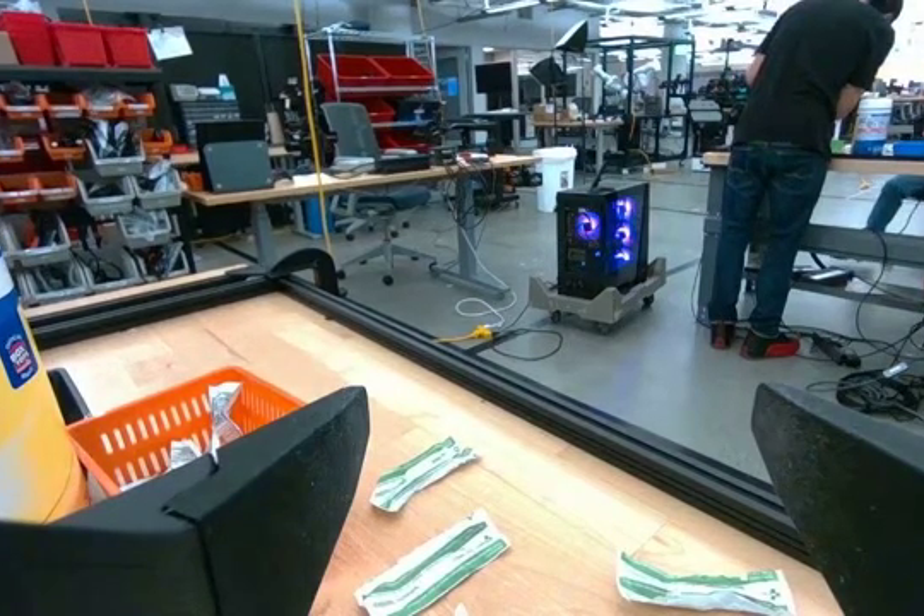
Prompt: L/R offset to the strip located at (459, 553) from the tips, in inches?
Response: 1.5 inches to the left

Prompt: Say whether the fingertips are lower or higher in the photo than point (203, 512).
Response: higher

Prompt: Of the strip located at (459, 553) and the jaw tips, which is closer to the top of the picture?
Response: the jaw tips

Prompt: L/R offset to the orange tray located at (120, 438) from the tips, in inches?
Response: 10.4 inches to the left

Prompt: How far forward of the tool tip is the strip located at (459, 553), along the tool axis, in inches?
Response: 6.1 inches

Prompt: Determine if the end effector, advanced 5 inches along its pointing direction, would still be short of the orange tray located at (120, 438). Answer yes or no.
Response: yes

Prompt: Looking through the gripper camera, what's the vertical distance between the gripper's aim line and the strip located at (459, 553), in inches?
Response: 7.5 inches down

